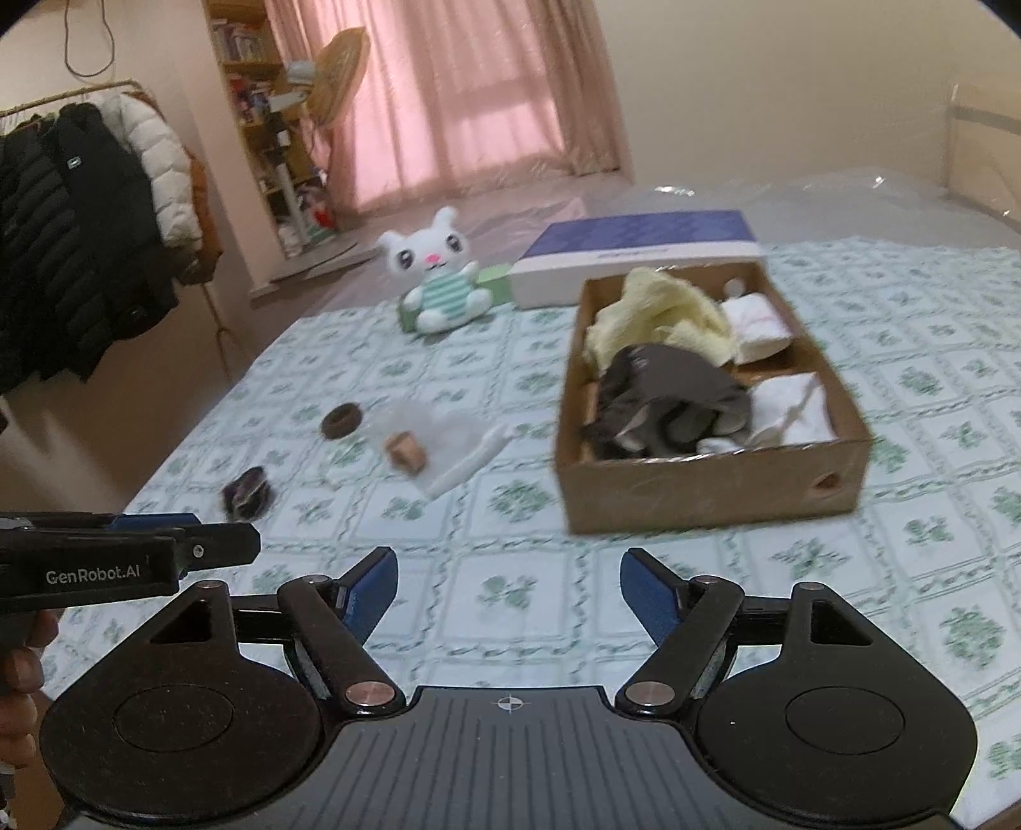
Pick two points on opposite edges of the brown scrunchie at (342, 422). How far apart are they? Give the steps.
Real span ~ 5.4 cm
Edge pixels: (321, 433), (362, 409)
Span in pixels = sqrt((362 - 321)**2 + (433 - 409)**2) = 48 px
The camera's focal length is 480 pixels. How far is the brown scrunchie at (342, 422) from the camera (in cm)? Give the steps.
Distance from the camera = focal length * real span / span in pixels = 480 * 5.4 / 48 = 54.0 cm
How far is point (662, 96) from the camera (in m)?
1.076
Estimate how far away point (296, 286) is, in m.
1.615
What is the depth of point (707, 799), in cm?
3.7
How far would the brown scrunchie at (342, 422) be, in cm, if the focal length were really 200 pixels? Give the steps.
Distance from the camera = focal length * real span / span in pixels = 200 * 5.4 / 48 = 22.5 cm
